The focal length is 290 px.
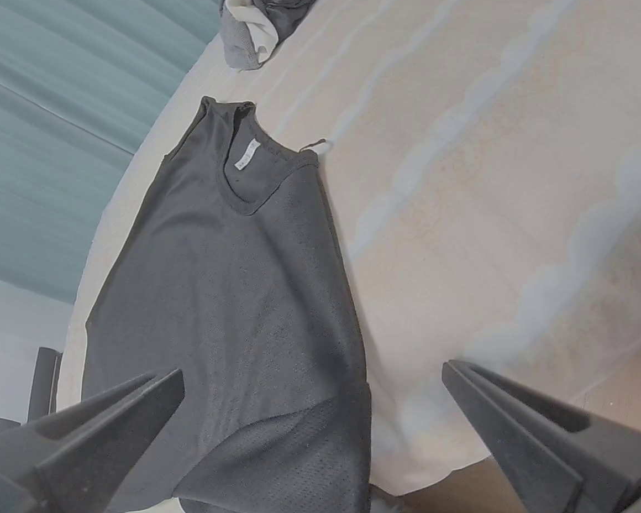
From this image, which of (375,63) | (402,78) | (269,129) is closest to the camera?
(402,78)

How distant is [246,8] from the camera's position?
28.7 centimetres

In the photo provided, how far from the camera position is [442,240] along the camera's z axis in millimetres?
111

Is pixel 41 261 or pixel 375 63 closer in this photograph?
pixel 375 63

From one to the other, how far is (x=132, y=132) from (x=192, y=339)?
1710 mm

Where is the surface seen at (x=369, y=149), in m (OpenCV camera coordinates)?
(0.028, -0.060, 0.153)

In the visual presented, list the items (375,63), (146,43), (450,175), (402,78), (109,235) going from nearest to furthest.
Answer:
(450,175) → (402,78) → (375,63) → (109,235) → (146,43)

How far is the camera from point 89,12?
0.840 m

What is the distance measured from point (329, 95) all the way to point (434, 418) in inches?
8.45

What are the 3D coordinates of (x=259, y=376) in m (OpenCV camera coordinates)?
(-0.033, 0.068, 0.154)

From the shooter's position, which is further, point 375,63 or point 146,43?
point 146,43

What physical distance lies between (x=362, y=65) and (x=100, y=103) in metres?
1.730

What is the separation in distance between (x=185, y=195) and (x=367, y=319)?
292mm

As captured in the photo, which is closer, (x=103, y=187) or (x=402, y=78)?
(x=402, y=78)

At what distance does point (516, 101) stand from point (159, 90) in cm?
175.1

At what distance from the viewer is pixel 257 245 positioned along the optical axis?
193mm

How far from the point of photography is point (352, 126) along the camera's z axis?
17.1 cm

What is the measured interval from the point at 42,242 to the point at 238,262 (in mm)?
2342

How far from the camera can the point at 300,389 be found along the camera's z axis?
0.129 m

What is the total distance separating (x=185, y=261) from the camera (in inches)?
10.69

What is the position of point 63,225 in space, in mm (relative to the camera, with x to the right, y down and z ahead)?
(-1767, -174, 1532)

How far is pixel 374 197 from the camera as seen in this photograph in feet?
0.461

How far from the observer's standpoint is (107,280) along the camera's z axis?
0.523 m
